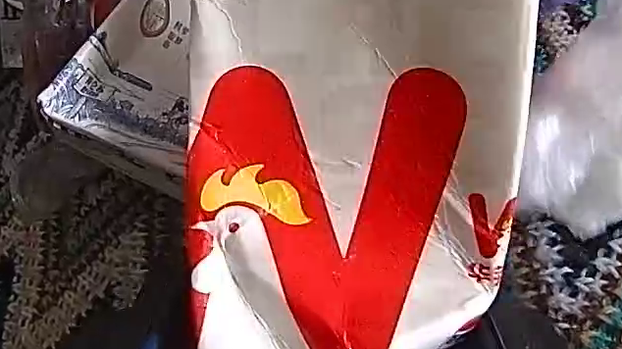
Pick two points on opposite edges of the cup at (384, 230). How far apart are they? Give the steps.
Physical size ≈ 5.0 cm
Edges: (184, 214), (508, 241)
Apparent size = √((508 - 184)² + (241 - 214)²) = 325 px
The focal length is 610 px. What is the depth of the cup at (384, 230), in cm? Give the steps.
Distance = focal length · physical size / apparent size = 610 · 5.0 / 325 = 9.4 cm
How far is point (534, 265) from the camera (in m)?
0.12
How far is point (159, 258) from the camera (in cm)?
14.6
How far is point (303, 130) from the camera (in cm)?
9.1
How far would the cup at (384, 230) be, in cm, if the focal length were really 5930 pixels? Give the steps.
Distance = focal length · physical size / apparent size = 5930 · 5.0 / 325 = 91.2 cm
